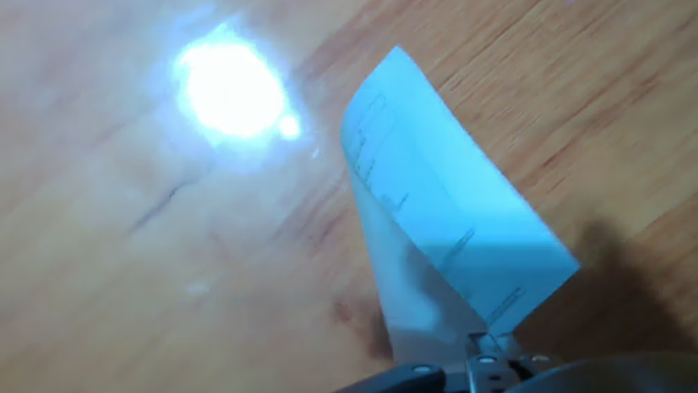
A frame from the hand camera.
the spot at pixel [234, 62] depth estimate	43 centimetres.
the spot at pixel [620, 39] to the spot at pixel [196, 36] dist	30 centimetres.
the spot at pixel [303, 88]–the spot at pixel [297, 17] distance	5 centimetres.
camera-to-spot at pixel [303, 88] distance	43 centimetres.
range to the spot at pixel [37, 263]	43 centimetres.
